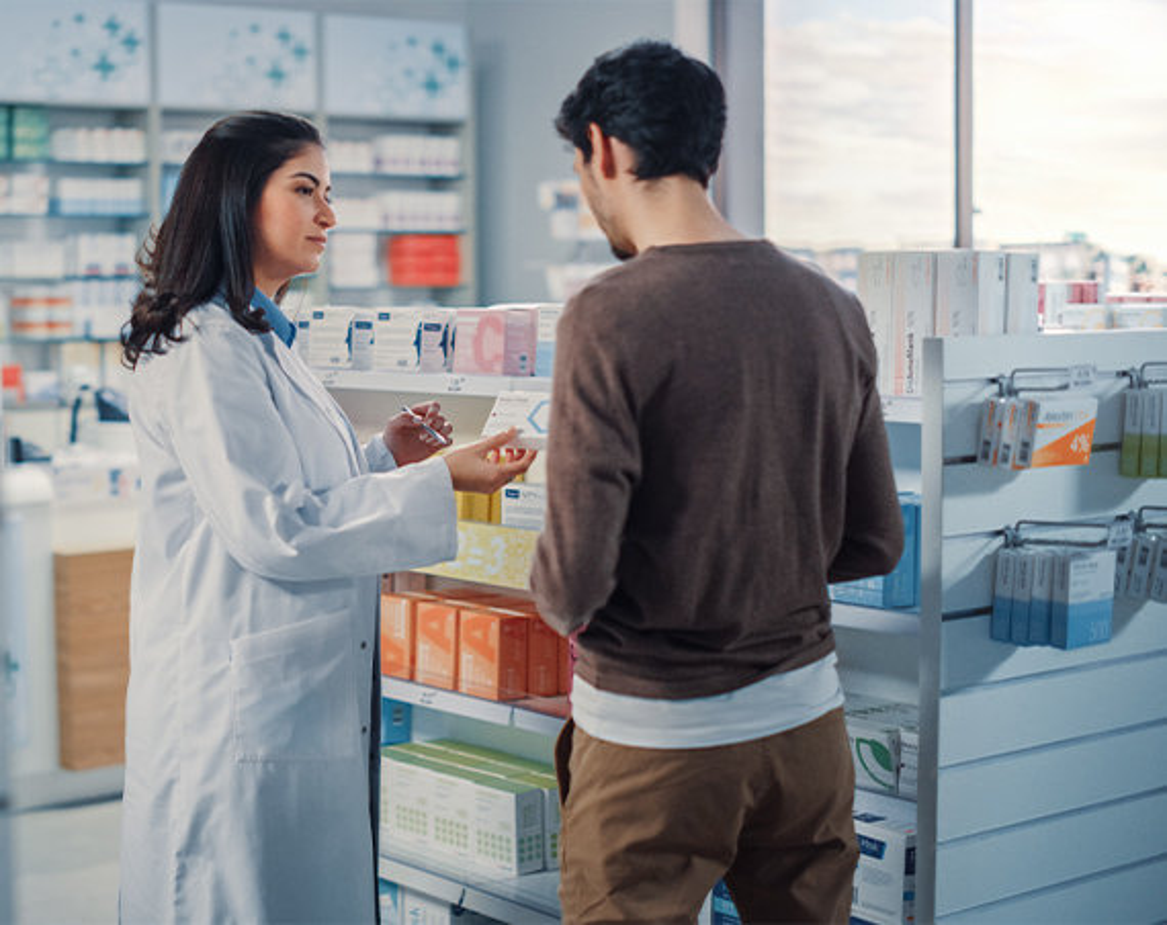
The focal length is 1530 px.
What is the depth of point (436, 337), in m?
3.211
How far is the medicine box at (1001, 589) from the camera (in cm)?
261.5
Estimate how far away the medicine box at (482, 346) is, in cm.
310.2
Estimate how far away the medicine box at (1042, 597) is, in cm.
259.4
